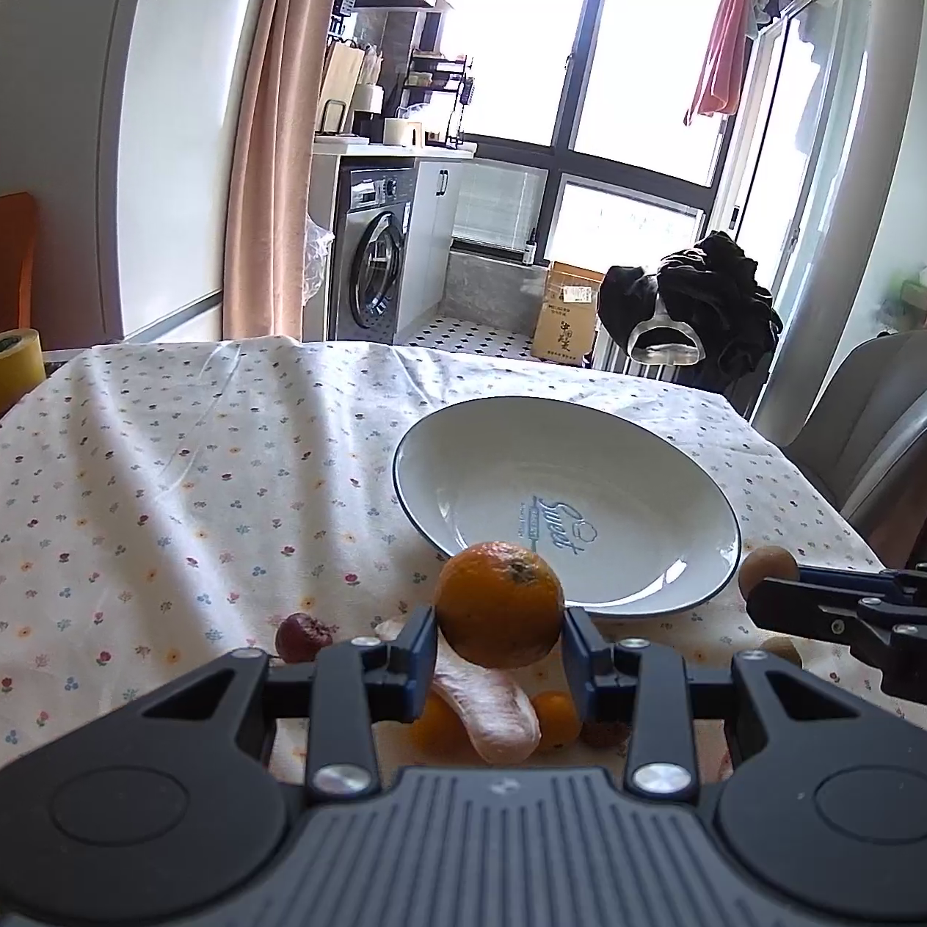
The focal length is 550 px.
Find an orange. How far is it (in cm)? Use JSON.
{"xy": [498, 597], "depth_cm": 13.8}
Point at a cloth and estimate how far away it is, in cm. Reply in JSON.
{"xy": [164, 501], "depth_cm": 27.4}
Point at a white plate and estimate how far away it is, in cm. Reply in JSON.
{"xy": [637, 531], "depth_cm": 34.3}
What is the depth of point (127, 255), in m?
0.730
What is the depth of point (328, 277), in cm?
155.0
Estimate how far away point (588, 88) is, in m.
2.156
